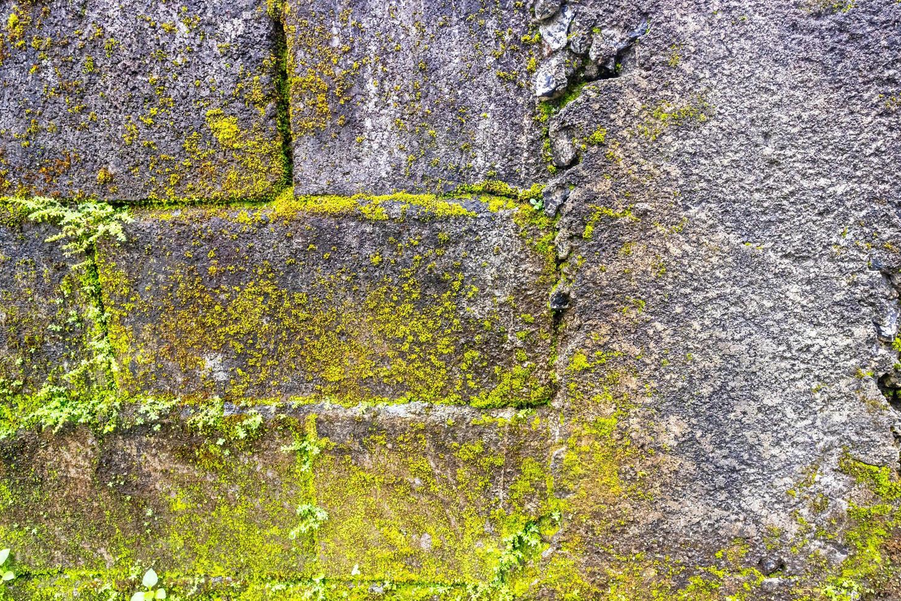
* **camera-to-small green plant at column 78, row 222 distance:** 49 cm.
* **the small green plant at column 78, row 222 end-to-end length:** 10 cm.
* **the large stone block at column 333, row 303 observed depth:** 49 cm.
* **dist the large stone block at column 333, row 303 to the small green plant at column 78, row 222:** 23 cm.
